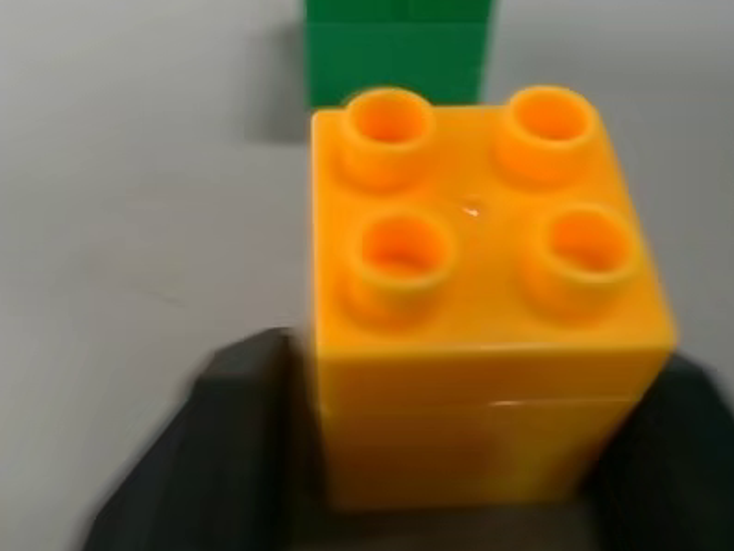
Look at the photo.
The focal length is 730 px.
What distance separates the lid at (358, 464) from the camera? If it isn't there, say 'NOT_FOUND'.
NOT_FOUND
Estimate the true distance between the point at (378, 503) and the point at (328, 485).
0.6 cm.
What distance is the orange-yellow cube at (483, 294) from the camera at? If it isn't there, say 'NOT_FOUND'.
7.0 cm.
